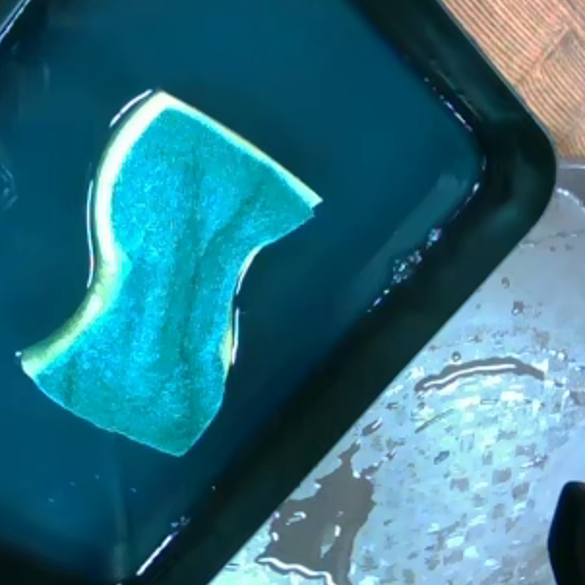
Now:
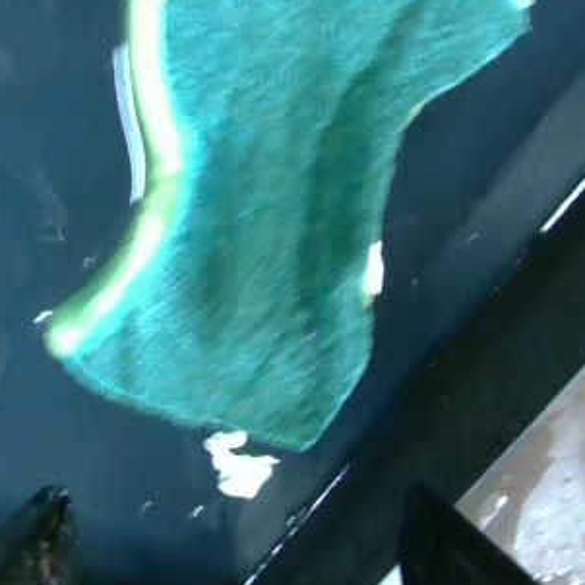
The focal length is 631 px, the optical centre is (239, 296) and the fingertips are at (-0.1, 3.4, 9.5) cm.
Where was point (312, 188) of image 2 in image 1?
[190, 290]
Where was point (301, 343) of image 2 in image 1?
[179, 385]
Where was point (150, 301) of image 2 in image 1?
[87, 347]
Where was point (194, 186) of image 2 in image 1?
[122, 282]
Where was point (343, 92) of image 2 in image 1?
[210, 239]
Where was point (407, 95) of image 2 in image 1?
[247, 244]
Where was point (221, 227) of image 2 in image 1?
[135, 307]
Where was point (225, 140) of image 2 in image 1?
[140, 259]
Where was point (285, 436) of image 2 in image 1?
[165, 447]
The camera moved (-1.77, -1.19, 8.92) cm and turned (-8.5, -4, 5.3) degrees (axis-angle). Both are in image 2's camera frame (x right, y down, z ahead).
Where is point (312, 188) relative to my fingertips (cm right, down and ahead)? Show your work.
Same point in image 1: (190, 290)
Lens distortion: small
Without the rotation = (190, 290) rotated by (8.5, 4, -5.3) degrees = (229, 198)
Disparity in x = 229 - 312 = -83 px
Pixels from centre = 229 - 239 = -10 px
Depth = (focal length * move right - pixels from centre * move ahead) / disparity = (631 * (-1.77) - (-10) * 8.92) / (-83) = (-1116.87 - (-89.2)) / (-83) = -1027.67 / (-83) = 12.4 cm
Right of the camera = (x - centre x) * depth / focal length = (312 - 239) * 12.4 / 631 = 1.4 cm
Down from the camera = (y - centre y) * depth / focal length = (188 - 296) * 12.4 / 631 = -2.1 cm
From the fingertips = (right, down, depth) - fingertips = (1.4, -2.1, 12.4) - (-0.1, 3.4, 9.5) = (1.5, -5.5, 2.9) cm
Between the fingers? no
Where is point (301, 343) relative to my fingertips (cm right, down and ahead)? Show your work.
Same point in image 1: (179, 385)
Lens distortion: small
Without the rotation = (179, 385) rotated by (8.5, 4, -5.3) degrees = (228, 294)
Disparity in x = 228 - 301 = -73 px
Pixels from centre = 228 - 239 = -11 px
Depth = (focal length * move right - pixels from centre * move ahead) / disparity = (631 * (-1.77) - (-11) * 8.92) / (-73) = (-1116.87 - (-98.12)) / (-73) = -1018.75 / (-73) = 14.0 cm
Right of the camera = (x - centre x) * depth / focal length = (301 - 239) * 14.0 / 631 = 1.4 cm
Down from the camera = (y - centre y) * depth / focal length = (343 - 296) * 14.0 / 631 = 1.0 cm
From the fingertips = (right, down, depth) - fingertips = (1.4, 1.0, 14.0) - (-0.1, 3.4, 9.5) = (1.5, -2.4, 4.5) cm
Between the fingers? no
